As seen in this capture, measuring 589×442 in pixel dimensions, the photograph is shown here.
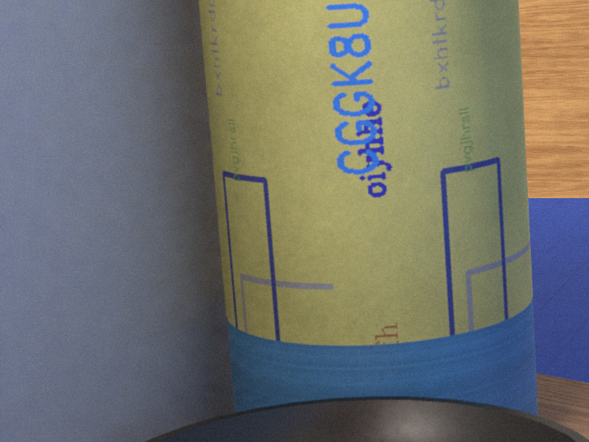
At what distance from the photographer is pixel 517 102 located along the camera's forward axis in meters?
0.434

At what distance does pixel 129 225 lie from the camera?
42.2 centimetres

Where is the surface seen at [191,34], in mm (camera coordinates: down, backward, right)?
(-53, -460, -30)

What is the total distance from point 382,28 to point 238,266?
7.9cm

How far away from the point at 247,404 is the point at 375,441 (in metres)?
0.050

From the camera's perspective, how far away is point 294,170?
415 mm

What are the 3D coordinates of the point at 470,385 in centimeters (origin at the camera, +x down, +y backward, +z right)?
(4.4, -42.8, 4.7)

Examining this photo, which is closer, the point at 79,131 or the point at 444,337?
the point at 79,131

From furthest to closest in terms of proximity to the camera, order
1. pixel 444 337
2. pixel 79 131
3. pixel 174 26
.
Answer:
pixel 174 26 → pixel 444 337 → pixel 79 131

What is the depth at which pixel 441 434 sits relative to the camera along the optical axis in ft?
1.336

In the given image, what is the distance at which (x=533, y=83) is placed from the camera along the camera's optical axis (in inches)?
63.66

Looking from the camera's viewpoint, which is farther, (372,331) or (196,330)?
(196,330)

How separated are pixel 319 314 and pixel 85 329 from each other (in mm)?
63

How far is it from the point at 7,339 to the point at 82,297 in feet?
0.122

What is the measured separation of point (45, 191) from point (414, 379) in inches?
4.38

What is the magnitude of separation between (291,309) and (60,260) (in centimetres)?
6.9

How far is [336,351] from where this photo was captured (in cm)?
42.2

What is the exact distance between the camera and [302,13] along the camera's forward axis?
0.405 meters

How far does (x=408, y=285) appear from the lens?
1.367 ft

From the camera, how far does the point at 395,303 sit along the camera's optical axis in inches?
16.43

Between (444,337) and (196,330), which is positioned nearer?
(444,337)

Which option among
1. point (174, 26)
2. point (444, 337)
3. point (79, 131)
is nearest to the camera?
point (79, 131)

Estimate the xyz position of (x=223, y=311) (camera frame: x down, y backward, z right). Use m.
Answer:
(0.027, -0.482, -0.021)
